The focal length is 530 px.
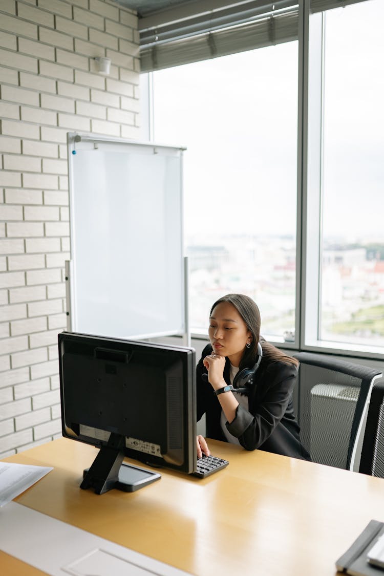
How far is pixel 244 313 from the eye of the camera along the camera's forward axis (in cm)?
197

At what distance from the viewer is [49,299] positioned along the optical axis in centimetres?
309

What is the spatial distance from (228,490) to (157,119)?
9.59ft

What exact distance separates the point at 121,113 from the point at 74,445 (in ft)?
7.88

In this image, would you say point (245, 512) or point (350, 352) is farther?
point (350, 352)

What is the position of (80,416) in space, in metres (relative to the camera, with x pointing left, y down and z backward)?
(0.33, 0.38, -1.59)

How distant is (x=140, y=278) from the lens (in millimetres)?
3191

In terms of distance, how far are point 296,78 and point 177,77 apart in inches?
36.2

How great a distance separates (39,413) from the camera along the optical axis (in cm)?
304

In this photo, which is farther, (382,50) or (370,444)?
(382,50)

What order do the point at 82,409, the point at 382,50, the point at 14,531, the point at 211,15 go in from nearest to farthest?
the point at 14,531 → the point at 82,409 → the point at 382,50 → the point at 211,15

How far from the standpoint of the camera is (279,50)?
10.2 feet

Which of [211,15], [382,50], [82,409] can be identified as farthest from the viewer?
[211,15]

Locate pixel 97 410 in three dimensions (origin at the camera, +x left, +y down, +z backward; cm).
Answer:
(27, 35, -154)

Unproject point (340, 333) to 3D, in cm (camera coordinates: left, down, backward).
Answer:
(-83, 26, -299)

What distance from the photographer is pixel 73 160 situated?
2.87 m

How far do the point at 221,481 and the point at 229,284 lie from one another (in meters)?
2.04

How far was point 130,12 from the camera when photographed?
11.6 ft

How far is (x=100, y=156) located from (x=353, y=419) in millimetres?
1969

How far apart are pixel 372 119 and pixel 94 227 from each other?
160cm

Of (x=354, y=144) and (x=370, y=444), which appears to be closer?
(x=370, y=444)

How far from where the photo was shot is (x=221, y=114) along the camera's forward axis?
3408 millimetres

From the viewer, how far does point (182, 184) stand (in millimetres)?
3307
